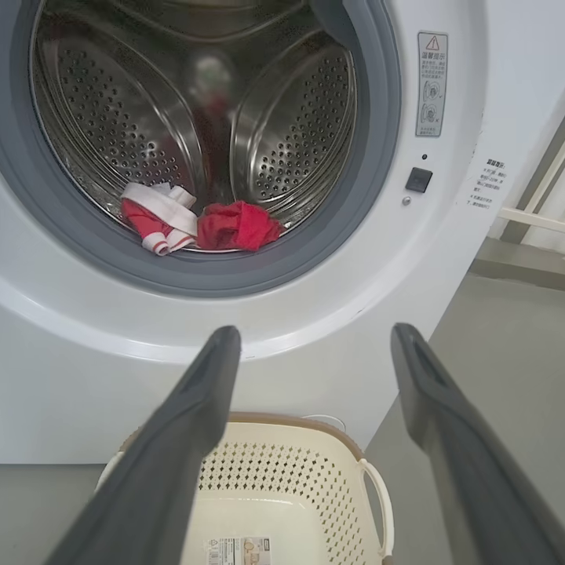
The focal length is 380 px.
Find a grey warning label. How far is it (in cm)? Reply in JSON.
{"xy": [430, 83], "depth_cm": 31.8}
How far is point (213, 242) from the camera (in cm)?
45.6
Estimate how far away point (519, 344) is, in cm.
103.8
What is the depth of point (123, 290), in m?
0.375
